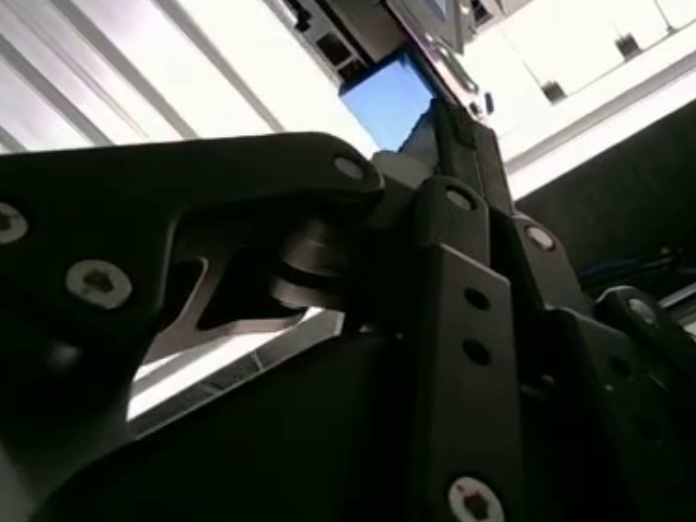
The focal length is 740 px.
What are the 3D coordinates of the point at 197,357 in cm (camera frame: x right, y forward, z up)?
(-9.0, 46.1, -5.8)

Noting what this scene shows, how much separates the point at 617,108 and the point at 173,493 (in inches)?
12.84

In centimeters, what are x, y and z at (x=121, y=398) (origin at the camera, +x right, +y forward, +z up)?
(-2.3, 7.9, -1.4)

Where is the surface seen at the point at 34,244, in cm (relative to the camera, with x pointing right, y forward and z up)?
(-3.2, 7.8, 0.2)

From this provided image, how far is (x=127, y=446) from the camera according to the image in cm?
6.8

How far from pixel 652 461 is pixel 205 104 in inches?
12.41

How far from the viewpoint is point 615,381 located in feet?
0.287

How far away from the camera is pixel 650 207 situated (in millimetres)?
1288

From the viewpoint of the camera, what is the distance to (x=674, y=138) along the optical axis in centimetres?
120.1

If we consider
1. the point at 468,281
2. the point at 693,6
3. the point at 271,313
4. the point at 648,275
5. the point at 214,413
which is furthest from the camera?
the point at 648,275

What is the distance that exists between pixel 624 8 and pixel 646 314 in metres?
0.248

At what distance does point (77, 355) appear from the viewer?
0.243 ft

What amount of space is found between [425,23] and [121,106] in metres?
0.227

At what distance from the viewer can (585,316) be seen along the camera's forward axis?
0.098 m

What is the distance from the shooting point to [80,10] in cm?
33.6

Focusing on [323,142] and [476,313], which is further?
[323,142]

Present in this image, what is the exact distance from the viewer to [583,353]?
9.0 cm

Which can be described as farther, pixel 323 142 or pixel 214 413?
pixel 323 142

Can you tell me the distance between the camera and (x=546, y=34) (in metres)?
0.323

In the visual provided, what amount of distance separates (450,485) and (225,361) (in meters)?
0.399

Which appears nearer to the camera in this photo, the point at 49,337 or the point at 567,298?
the point at 49,337

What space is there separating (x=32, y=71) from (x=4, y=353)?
324mm

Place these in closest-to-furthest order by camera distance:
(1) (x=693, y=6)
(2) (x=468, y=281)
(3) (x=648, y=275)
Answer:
(2) (x=468, y=281), (1) (x=693, y=6), (3) (x=648, y=275)
